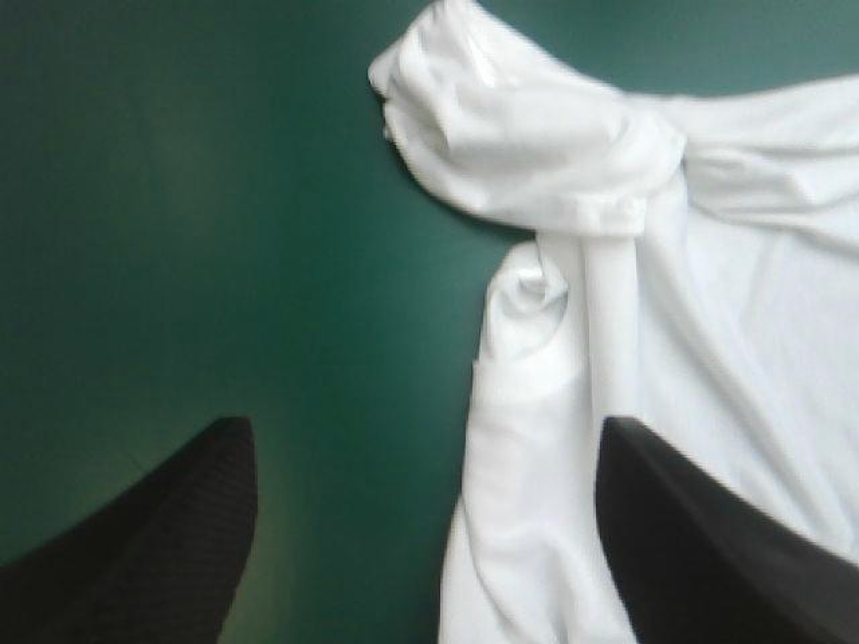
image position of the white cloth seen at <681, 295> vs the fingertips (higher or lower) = higher
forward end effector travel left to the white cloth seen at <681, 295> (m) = 0.25
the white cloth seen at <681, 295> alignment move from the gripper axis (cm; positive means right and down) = [14, 6]
